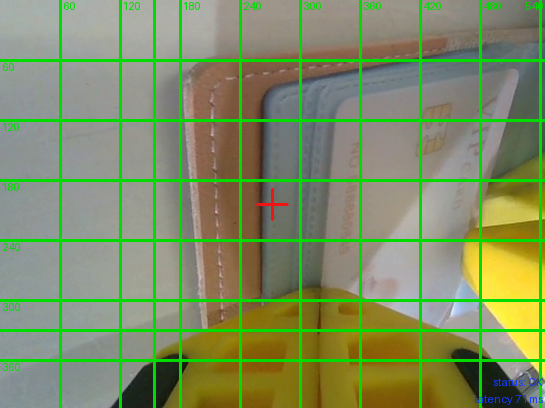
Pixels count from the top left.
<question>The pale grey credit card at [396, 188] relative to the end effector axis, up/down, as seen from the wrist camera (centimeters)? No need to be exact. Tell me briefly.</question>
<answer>Offset is 3 cm up.</answer>
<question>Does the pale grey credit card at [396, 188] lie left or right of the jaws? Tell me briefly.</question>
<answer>Right!</answer>
